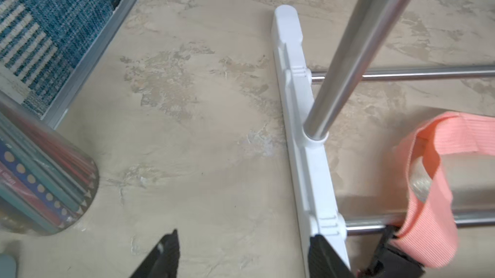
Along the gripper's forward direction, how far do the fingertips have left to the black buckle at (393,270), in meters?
0.064 m more.
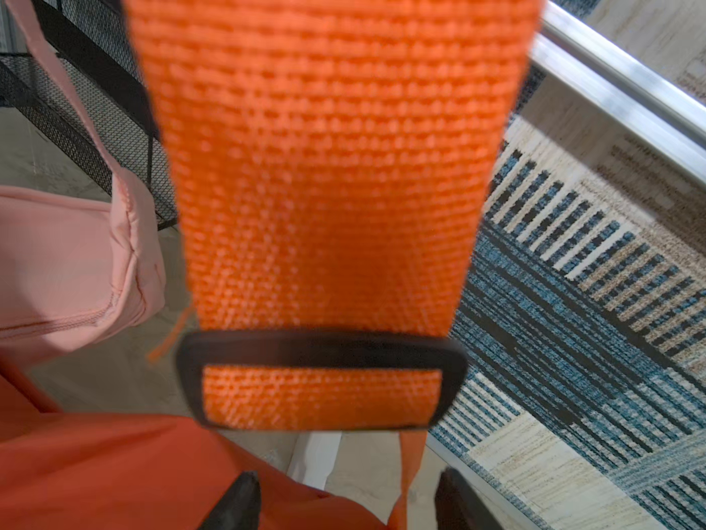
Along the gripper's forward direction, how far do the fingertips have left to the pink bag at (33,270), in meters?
0.135 m more.
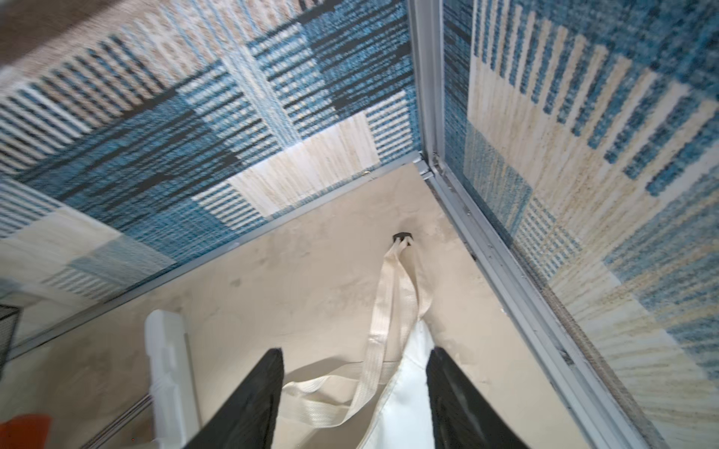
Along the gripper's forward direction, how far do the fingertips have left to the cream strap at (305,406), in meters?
0.129 m more.
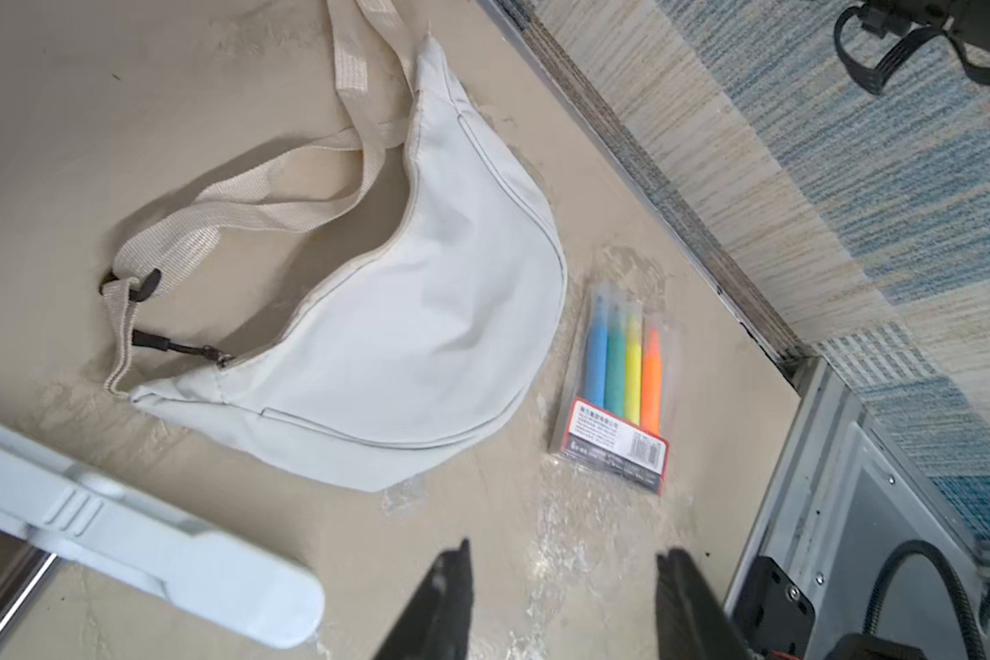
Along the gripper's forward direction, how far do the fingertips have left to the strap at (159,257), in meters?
0.228 m more.
